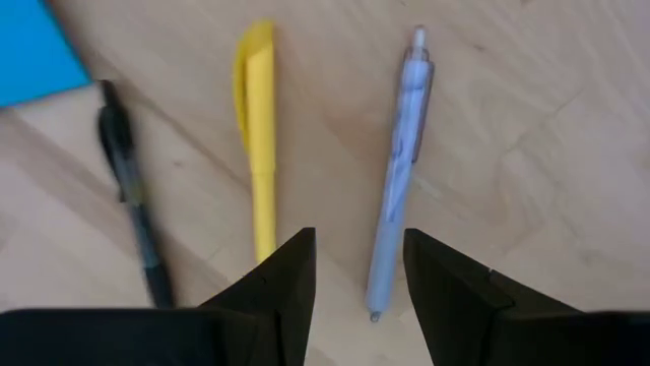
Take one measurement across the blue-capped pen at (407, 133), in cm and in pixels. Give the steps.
Physical size ~ 14.9 cm
Edge pixels: (376, 320), (424, 31)
Apparent size = sqrt((424 - 376)**2 + (320 - 31)**2) = 293 px
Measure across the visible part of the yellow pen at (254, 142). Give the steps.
Physical size ~ 1.4 cm
Edge pixels: (243, 142), (274, 142)
Apparent size = 274 - 243 = 31 px
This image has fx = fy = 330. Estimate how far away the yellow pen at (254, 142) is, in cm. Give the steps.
Distance = focal length * physical size / apparent size = 330 * 1.4 / 31 = 14.9 cm
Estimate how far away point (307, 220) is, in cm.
16.6
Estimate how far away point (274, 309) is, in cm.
5.7
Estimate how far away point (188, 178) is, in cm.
15.8
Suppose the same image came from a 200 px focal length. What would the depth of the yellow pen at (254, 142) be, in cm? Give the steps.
Distance = focal length * physical size / apparent size = 200 * 1.4 / 31 = 9.0 cm
